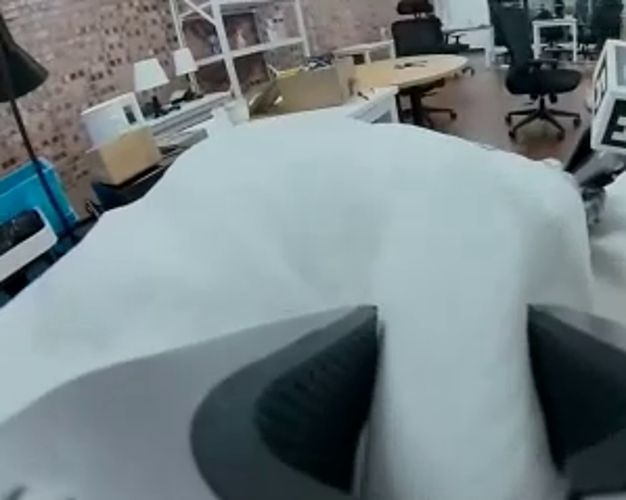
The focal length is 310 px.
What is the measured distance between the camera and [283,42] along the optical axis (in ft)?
8.322

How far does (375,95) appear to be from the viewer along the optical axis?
1.031 m

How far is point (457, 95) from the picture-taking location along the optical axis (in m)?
3.232

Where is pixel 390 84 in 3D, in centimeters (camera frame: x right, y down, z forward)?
(29.4, -69.0, 119.0)

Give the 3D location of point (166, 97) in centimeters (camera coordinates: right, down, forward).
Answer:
(-132.2, -118.9, 258.6)

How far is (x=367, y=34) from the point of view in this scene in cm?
414.1

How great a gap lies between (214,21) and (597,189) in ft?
8.716

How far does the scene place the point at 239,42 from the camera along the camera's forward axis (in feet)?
7.896

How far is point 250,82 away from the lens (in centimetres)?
310.8

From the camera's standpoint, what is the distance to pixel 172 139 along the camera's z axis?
0.926 metres

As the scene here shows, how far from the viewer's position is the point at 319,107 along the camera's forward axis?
103.8 centimetres

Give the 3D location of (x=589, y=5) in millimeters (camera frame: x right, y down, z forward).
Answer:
(4279, -3880, 2739)

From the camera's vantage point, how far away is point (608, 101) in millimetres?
145
